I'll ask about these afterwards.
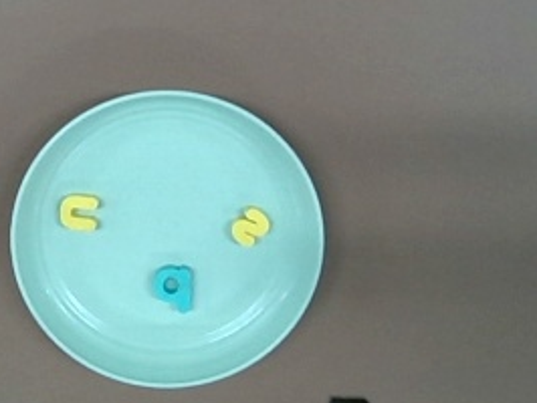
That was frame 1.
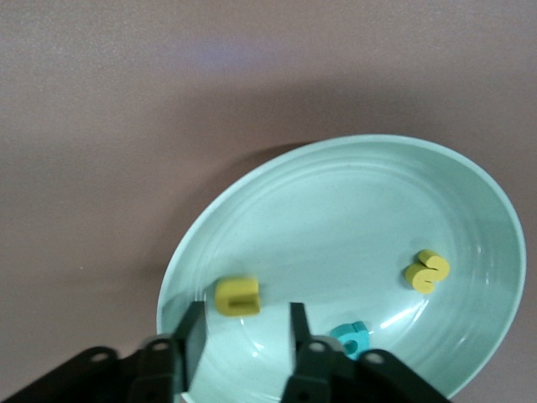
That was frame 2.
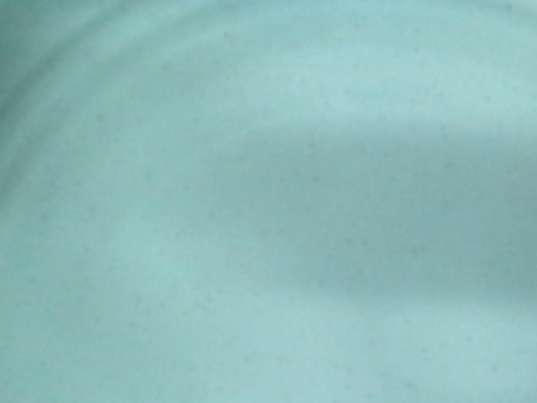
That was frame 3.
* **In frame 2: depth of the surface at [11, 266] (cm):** 16.6
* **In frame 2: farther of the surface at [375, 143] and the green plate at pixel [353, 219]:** green plate at pixel [353, 219]
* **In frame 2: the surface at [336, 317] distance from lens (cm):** 19.8
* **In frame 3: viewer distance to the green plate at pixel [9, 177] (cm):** 14.7
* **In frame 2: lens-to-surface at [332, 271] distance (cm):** 18.6
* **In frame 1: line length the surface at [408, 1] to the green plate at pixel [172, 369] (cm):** 28.5
